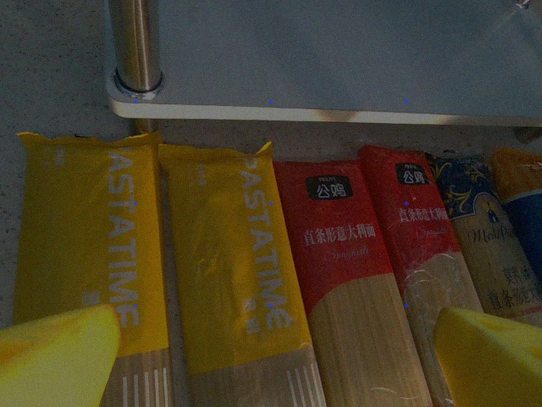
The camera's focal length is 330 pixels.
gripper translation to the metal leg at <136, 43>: 7 cm to the left, 7 cm up, 12 cm forward
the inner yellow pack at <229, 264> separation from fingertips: 13 cm
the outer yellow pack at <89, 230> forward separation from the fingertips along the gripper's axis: 10 cm
